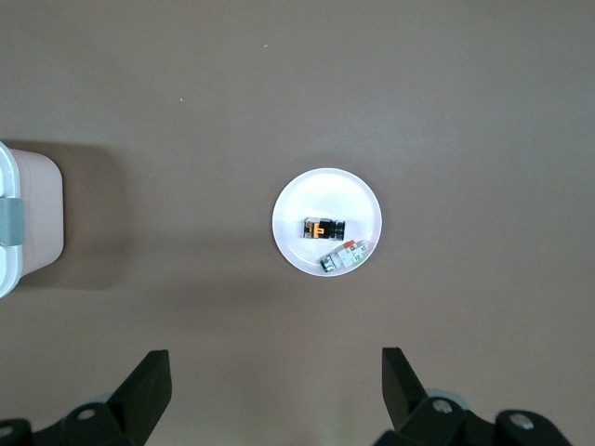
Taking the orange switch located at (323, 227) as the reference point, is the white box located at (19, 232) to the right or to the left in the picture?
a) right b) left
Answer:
b
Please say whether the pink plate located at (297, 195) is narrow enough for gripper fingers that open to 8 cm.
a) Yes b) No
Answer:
b
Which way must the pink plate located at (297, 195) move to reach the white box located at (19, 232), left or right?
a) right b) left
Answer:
b
